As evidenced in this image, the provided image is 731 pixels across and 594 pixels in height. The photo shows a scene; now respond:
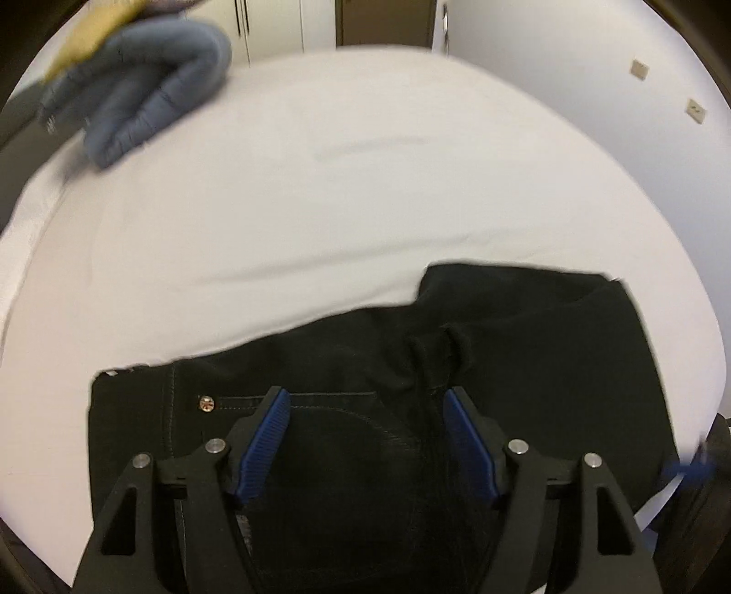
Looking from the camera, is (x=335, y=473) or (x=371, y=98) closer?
(x=335, y=473)

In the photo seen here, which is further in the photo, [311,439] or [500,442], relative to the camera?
[311,439]

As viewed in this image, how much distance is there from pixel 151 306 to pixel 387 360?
22.6cm

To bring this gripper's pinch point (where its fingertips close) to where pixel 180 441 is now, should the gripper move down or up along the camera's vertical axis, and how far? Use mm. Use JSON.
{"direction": "down", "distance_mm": 45}

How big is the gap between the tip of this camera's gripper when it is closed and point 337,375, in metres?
0.038

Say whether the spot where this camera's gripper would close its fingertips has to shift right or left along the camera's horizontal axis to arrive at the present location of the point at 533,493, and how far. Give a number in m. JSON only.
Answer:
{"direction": "right", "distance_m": 0.043}

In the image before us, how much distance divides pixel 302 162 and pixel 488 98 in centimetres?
48.6

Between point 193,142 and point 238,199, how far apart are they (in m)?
0.253

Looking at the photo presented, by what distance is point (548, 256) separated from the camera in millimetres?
236

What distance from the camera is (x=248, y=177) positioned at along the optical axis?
11.62 inches

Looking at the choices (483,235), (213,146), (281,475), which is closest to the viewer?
(281,475)

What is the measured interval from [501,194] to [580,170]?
9.79 inches

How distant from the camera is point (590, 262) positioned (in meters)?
0.236

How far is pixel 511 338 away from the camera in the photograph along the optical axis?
0.176 meters

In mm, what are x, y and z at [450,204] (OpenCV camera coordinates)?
(88, -111, 262)

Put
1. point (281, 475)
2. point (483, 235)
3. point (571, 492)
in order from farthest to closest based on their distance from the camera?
point (483, 235) > point (281, 475) > point (571, 492)

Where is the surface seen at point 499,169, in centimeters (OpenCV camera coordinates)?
(17.4, -18.8, 30.2)

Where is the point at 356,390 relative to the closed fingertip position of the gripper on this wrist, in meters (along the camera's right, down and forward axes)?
(-0.004, 0.009, 0.031)

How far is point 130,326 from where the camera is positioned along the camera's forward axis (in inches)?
8.23

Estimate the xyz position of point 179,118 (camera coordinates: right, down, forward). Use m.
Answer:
(-0.394, -0.422, 0.404)

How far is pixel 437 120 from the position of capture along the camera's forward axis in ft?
1.187

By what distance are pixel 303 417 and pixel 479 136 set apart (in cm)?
43.3

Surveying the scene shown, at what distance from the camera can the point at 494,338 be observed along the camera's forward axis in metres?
0.176

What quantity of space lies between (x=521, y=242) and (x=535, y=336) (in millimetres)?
114

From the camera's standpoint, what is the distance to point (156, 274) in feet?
0.772

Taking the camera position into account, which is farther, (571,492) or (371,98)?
(371,98)

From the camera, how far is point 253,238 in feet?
0.799
